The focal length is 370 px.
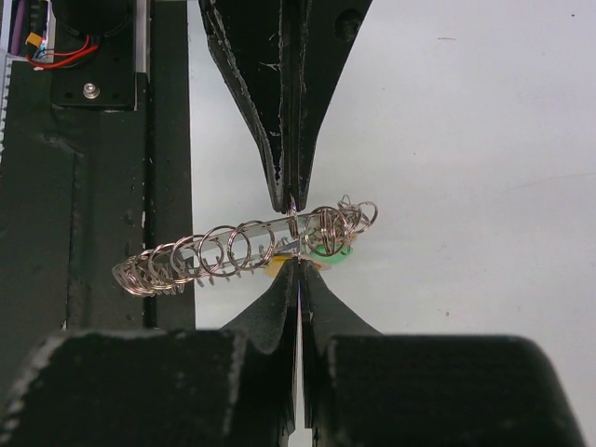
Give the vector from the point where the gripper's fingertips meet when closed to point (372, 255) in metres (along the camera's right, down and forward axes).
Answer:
(0.070, 0.013, 0.213)

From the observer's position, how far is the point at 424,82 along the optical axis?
430 millimetres

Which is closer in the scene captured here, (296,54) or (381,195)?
(296,54)

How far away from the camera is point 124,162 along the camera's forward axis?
1.109 ft

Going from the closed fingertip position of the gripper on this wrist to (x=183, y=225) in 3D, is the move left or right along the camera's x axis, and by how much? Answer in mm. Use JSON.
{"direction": "left", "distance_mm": 109}

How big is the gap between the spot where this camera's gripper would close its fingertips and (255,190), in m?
0.220

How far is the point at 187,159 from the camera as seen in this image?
356 mm

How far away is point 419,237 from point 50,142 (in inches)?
14.39

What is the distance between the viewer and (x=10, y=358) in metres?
0.284

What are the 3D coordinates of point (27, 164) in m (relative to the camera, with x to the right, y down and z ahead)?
(-0.245, -0.055, 0.321)

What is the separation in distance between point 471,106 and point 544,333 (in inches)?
10.47

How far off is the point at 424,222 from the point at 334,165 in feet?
0.365

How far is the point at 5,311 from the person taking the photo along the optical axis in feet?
0.956

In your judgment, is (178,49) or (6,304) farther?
(178,49)

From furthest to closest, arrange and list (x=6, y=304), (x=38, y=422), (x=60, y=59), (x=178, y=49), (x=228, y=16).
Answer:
(x=178, y=49)
(x=60, y=59)
(x=6, y=304)
(x=228, y=16)
(x=38, y=422)

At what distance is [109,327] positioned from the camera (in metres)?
0.303

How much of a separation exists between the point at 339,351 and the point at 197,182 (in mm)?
336

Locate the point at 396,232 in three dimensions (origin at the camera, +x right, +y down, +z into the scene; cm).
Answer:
(9.6, 0.7, 37.4)

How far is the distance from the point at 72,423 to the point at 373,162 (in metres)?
0.383

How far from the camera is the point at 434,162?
1.325ft

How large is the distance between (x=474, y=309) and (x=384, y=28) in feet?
1.120

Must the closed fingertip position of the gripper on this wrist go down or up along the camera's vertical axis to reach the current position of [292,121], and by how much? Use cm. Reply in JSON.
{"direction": "up", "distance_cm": 5.2}

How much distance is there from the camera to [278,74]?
112 mm

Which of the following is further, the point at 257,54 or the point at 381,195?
the point at 381,195

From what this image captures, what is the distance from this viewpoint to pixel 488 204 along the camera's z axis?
40.2cm

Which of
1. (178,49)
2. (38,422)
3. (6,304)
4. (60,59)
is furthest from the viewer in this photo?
(178,49)

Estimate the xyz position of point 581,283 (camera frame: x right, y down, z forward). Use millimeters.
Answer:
(307, 63, 396)
